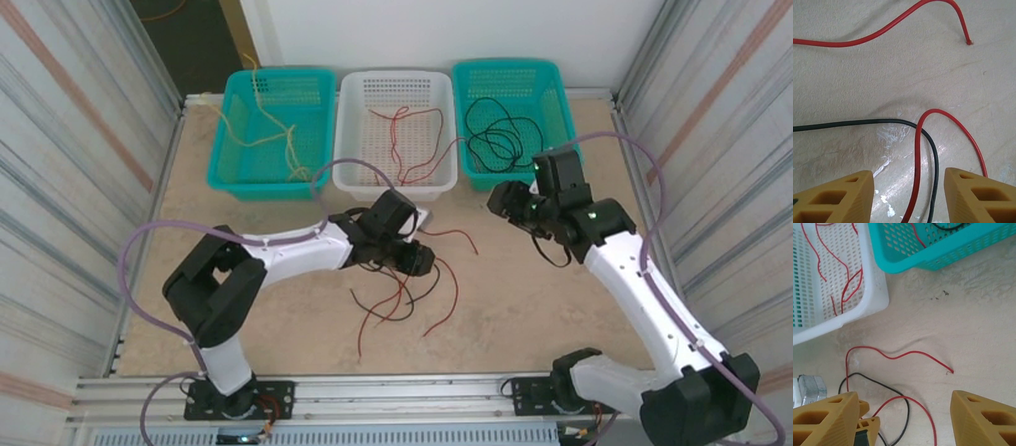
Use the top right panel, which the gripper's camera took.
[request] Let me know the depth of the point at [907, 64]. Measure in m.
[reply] 0.145 m, roughly.
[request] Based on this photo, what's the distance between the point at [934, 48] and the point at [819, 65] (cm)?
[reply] It's about 9.3 cm.
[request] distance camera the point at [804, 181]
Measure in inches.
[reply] 4.6 in, roughly.
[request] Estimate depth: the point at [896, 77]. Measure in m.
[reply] Around 0.142 m.
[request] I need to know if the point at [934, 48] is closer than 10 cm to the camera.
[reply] No.
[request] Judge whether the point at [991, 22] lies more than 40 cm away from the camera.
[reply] No.
